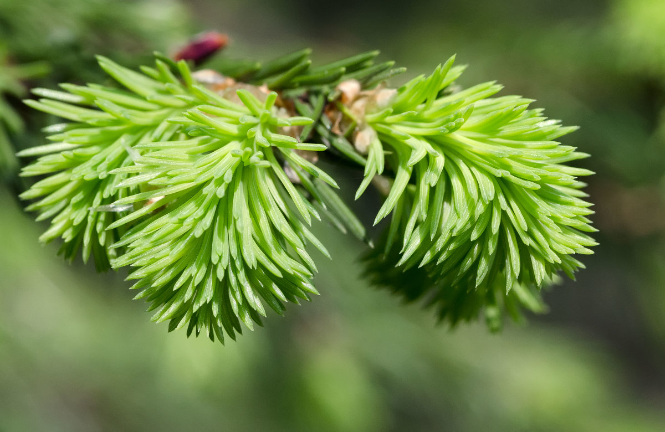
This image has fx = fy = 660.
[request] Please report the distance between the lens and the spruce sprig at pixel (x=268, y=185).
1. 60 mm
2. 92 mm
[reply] 2
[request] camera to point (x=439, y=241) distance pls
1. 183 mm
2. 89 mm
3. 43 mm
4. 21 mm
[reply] 2
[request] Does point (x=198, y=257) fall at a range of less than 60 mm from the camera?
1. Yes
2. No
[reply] 2
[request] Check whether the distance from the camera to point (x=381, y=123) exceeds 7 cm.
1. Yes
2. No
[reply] 1
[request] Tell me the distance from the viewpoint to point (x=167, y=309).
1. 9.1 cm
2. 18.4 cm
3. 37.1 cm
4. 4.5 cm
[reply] 1
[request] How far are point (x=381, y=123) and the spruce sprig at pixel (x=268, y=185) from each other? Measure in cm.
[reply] 2.1 cm.
